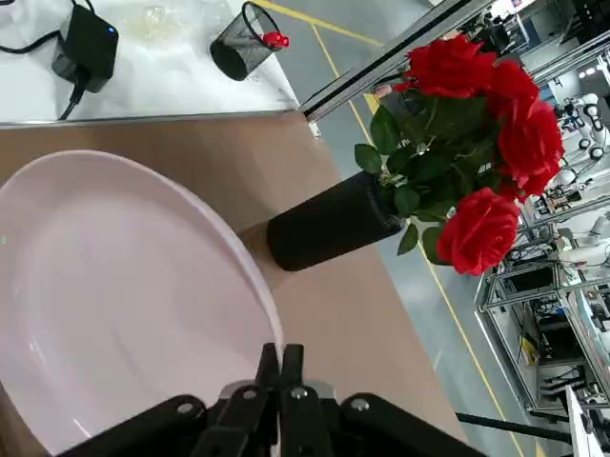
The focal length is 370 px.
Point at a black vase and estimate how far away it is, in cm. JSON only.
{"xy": [350, 216], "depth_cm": 47.8}
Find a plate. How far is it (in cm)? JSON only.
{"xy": [136, 302], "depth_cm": 18.8}
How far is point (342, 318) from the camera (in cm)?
63.8
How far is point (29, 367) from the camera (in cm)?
19.7
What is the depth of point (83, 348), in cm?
20.1
